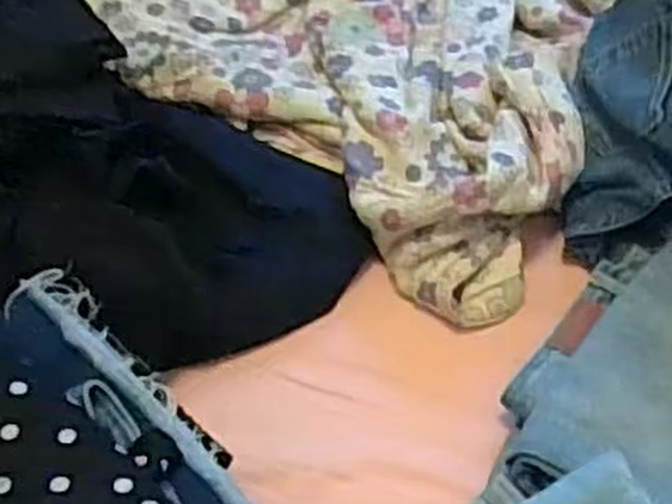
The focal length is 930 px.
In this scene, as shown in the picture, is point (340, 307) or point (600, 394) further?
point (340, 307)

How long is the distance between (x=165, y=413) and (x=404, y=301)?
22.9cm

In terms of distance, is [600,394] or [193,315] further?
[193,315]

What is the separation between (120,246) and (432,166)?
25.4 cm

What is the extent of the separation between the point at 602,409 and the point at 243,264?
31.0 cm

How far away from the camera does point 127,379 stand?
58.8 centimetres

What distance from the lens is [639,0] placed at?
0.755 meters

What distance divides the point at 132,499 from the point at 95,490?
0.019m

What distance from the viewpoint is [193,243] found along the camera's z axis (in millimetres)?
757

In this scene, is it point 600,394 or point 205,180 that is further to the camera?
point 205,180

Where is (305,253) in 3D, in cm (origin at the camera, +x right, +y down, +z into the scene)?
(-2.2, 0.3, 76.4)

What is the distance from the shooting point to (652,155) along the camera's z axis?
2.257 ft

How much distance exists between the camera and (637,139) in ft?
2.301

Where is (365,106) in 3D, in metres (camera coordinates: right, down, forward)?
(0.028, -0.124, 0.820)

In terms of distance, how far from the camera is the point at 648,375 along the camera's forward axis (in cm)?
61.5

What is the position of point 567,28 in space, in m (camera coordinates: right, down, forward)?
(0.227, -0.219, 0.902)

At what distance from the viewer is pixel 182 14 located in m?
0.909

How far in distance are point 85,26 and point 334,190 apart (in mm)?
245

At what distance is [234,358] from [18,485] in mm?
229

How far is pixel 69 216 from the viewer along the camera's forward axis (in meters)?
0.734

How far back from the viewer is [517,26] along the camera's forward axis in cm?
92.3
